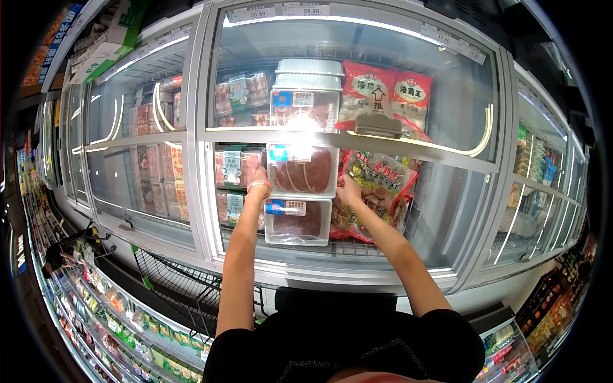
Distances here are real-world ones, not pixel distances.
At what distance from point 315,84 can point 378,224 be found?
0.446 meters

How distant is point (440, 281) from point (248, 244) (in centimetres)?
54.6

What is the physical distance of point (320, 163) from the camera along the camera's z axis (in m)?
0.615

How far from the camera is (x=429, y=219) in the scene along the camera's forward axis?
0.572 m

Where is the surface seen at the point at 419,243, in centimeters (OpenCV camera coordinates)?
(42.3, 18.9, 60.9)

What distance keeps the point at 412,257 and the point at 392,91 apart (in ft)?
1.636

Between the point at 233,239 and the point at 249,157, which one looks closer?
the point at 233,239

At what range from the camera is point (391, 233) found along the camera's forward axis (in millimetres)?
400

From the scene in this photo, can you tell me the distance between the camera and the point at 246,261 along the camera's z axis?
35.4 cm

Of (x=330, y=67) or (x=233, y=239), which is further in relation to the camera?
(x=330, y=67)

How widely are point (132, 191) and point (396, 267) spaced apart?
1.137 meters

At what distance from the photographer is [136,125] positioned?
611 millimetres

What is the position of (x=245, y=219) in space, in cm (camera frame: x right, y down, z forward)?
(-13.0, 6.4, 43.0)

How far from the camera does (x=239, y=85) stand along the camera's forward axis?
60.9cm

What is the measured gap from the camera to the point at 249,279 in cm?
33.9

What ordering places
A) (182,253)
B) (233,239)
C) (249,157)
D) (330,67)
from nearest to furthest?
(233,239) → (182,253) → (330,67) → (249,157)

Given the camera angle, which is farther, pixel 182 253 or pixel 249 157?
pixel 249 157

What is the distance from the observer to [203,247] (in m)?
0.440

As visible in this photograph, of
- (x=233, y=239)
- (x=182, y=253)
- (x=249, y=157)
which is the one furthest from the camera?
(x=249, y=157)

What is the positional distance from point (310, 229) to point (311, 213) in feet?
0.191

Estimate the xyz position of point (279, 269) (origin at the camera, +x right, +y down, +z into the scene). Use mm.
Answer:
(-58, 191, 454)

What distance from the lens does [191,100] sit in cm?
32.6

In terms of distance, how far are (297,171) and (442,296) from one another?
516mm
